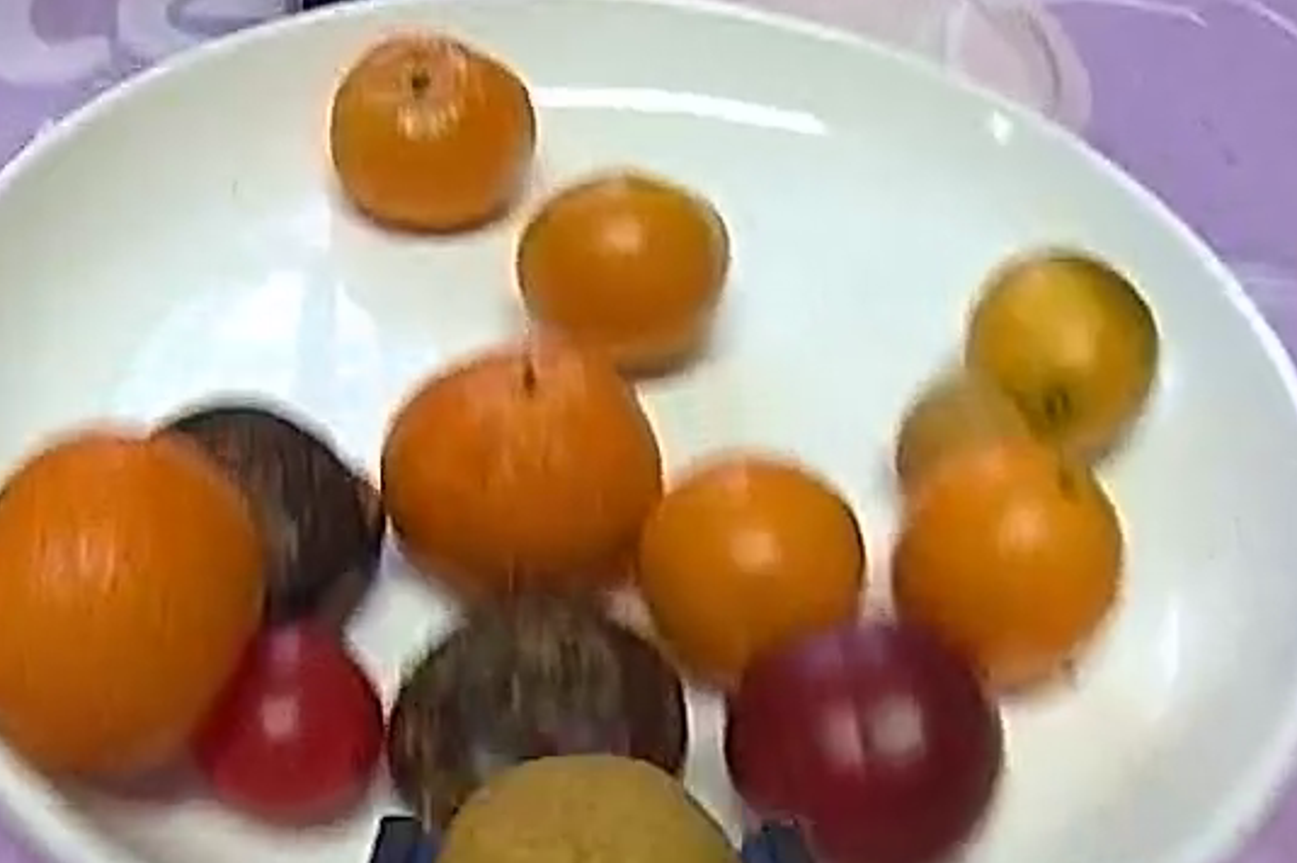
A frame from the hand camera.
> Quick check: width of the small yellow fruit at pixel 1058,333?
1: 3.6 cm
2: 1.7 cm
1: 3.6 cm
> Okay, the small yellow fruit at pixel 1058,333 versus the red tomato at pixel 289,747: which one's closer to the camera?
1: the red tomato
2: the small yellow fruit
1: the red tomato
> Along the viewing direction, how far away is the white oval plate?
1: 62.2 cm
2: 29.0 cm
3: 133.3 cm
2: 29.0 cm
